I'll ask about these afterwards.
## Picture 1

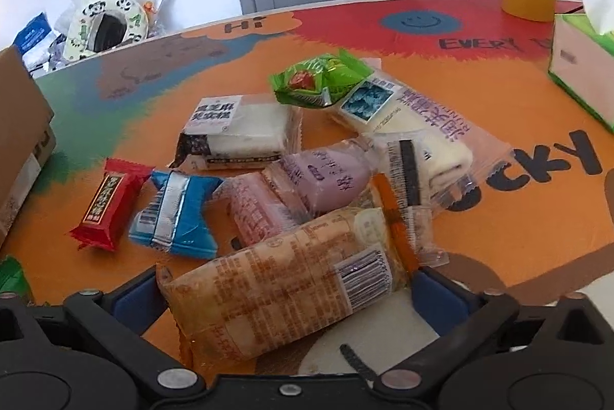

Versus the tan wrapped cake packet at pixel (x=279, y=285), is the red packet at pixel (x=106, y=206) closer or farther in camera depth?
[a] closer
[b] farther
b
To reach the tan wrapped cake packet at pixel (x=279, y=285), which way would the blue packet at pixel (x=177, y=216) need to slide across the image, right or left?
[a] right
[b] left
a
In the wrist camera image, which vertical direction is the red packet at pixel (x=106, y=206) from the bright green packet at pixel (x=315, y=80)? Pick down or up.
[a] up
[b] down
b
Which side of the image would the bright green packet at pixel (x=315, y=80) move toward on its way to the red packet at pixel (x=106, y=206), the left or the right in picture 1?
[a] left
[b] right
a
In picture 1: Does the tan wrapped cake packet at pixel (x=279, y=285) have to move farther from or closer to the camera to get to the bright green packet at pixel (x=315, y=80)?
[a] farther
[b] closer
a
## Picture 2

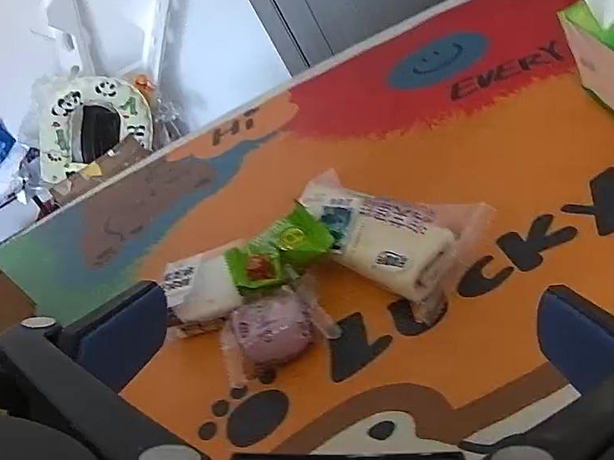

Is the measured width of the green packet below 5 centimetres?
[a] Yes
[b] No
a
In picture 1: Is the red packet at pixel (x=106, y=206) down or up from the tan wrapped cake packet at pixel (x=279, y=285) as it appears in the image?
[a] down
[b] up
b
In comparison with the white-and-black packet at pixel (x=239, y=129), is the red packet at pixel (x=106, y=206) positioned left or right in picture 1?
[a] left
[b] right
a
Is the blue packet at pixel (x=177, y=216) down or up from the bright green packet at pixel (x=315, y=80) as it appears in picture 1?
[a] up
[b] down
b
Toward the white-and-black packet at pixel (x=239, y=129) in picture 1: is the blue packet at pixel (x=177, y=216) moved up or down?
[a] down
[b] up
b
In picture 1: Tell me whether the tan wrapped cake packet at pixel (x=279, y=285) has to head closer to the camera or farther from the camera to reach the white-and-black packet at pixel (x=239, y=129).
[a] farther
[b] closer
a
